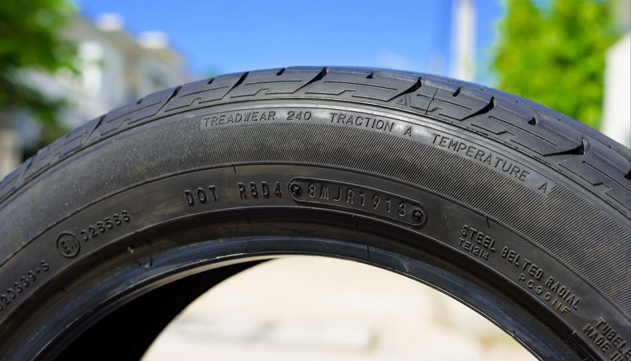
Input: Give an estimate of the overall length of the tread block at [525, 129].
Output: around 6.3 cm
